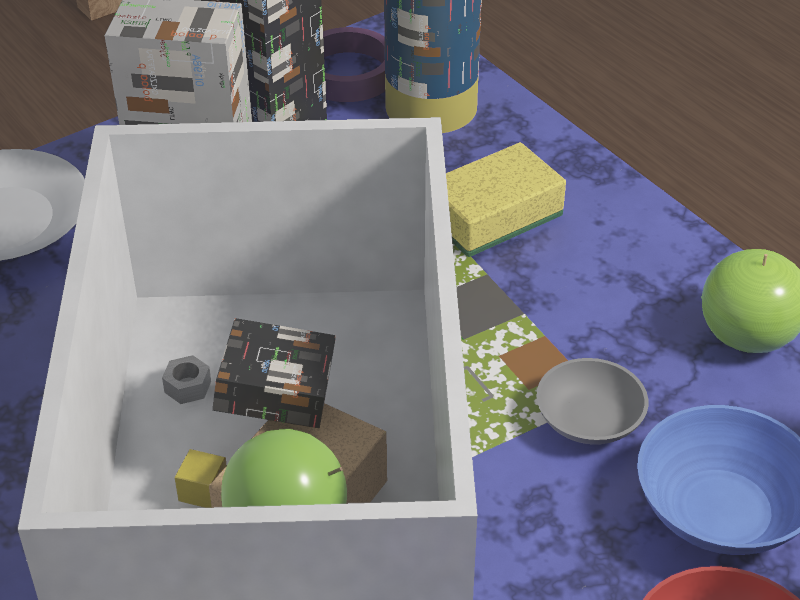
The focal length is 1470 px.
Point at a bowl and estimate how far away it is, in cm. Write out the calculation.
Location: (592, 400)
Edge pixels: (537, 401), (647, 401)
Size in pixels = 647 − 537 = 110 px
Physical size ≈ 8.2 cm
Depth = focal length × physical size ÷ size in pixels = 1470 × 8.2 ÷ 110 = 109.6 cm
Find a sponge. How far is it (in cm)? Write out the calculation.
Location: (501, 198)
Edge pixels: (484, 157), (519, 234)
Size in pixels = √((519 − 484)² + (234 − 157)²) = 85 px
Physical size ≈ 7.6 cm
Depth = focal length × physical size ÷ size in pixels = 1470 × 7.6 ÷ 85 = 131.4 cm
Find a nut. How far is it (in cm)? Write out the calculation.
Location: (188, 387)
Edge pixels: (163, 385), (209, 374)
Size in pixels = √((209 − 163)² + (385 − 374)²) = 47 px
Physical size ≈ 3.5 cm
Depth = focal length × physical size ÷ size in pixels = 1470 × 3.5 ÷ 47 = 109.5 cm
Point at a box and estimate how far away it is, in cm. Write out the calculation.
Location: (274, 373)
Edge pixels: (221, 363), (327, 381)
Size in pixels = √((327 − 221)² + (381 − 363)²) = 108 px
Physical size ≈ 7.4 cm
Depth = focal length × physical size ÷ size in pixels = 1470 × 7.4 ÷ 108 = 100.7 cm
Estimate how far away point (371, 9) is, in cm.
266.6
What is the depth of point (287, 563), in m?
0.863
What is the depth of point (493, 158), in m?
1.289
